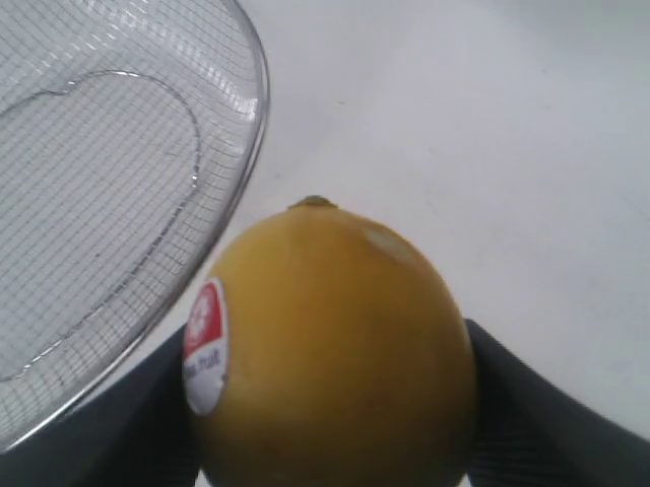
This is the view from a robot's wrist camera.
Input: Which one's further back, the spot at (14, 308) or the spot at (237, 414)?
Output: The spot at (14, 308).
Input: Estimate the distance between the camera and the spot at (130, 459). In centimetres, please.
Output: 6.9 centimetres.
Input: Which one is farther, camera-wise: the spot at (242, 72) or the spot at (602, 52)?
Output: The spot at (602, 52).
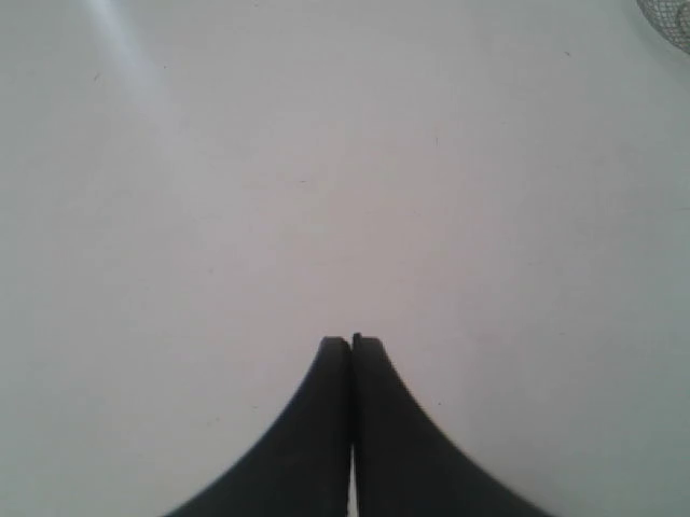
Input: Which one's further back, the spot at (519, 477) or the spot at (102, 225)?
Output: The spot at (102, 225).
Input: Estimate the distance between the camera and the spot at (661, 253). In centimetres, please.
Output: 25.1 centimetres.
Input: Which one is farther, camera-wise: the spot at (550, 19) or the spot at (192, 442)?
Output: The spot at (550, 19).
